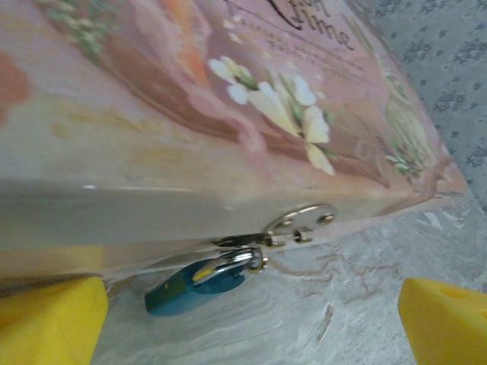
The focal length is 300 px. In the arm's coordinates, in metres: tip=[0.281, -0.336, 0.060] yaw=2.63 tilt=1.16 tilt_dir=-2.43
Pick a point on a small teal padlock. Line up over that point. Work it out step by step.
Small teal padlock: pixel (190, 287)
Where the gripper would land: (186, 315)
Error right in the picture: about -0.014 m
Error up in the picture: about 0.003 m
Picture right, in the arm's axes = (cos(yaw), sin(yaw)) = (cos(2.63), sin(2.63)) = (-0.872, 0.490)
Picture up, in the arm's axes = (-sin(yaw), cos(yaw)) = (-0.490, -0.872)
Move = error right * picture right + error up * picture up = -0.014 * (-0.872, 0.490) + 0.003 * (-0.490, -0.872) = (0.011, -0.009) m
New position = tip + move = (0.281, -0.336) + (0.011, -0.009) = (0.292, -0.345) m
Length of the move = sqrt(0.011^2 + (-0.009)^2) = 0.014 m
Already lined up (within 0.02 m)? 0.014 < 0.02, so yes
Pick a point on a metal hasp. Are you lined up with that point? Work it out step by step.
Metal hasp: pixel (304, 220)
Where the gripper would land: (186, 315)
Error right in the picture: about -0.001 m
Error up in the picture: about 0.016 m
Picture right, in the arm's axes = (cos(yaw), sin(yaw)) = (cos(2.63), sin(2.63)) = (-0.872, 0.490)
Picture up, in the arm's axes = (-sin(yaw), cos(yaw)) = (-0.490, -0.872)
Move = error right * picture right + error up * picture up = -0.001 * (-0.872, 0.490) + 0.016 * (-0.490, -0.872) = (-0.007, -0.014) m
New position = tip + move = (0.281, -0.336) + (-0.007, -0.014) = (0.274, -0.350) m
Length of the move = sqrt((-0.007)^2 + (-0.014)^2) = 0.016 m
Lined up (within 0.02 m)? 0.016 < 0.02, so yes
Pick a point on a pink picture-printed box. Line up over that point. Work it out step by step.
Pink picture-printed box: pixel (228, 99)
Where the gripper would land: (186, 315)
Error right in the picture: about -0.035 m, after correcting for the viewing angle (in raw pixels, the point is right of the landing spot)
Error up in the picture: about 0.032 m
Picture right, in the arm's axes = (cos(yaw), sin(yaw)) = (cos(2.63), sin(2.63)) = (-0.872, 0.490)
Picture up, in the arm's axes = (-sin(yaw), cos(yaw)) = (-0.490, -0.872)
Move = error right * picture right + error up * picture up = -0.035 * (-0.872, 0.490) + 0.032 * (-0.490, -0.872) = (0.015, -0.045) m
New position = tip + move = (0.281, -0.336) + (0.015, -0.045) = (0.296, -0.381) m
Length of the move = sqrt(0.015^2 + (-0.045)^2) = 0.047 m
Already lined up (within 0.02 m)? 0.047 >= 0.02, so no
